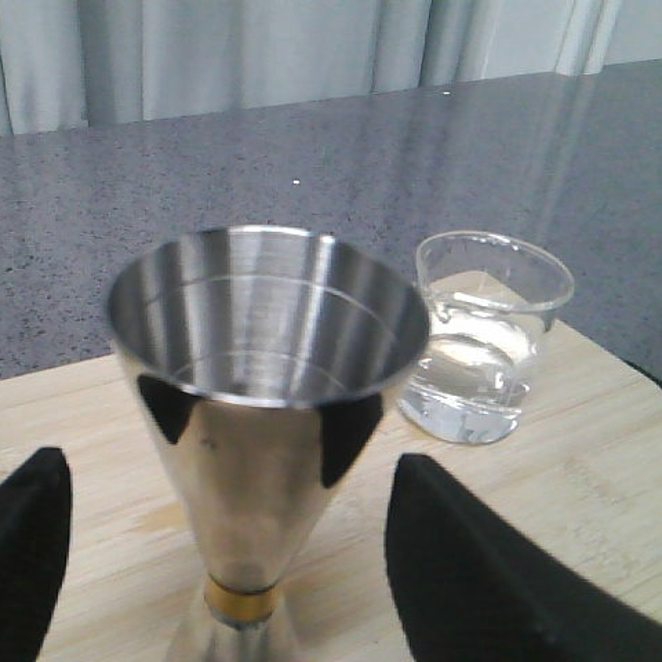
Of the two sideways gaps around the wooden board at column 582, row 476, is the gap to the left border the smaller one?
no
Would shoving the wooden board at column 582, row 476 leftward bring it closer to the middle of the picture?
yes
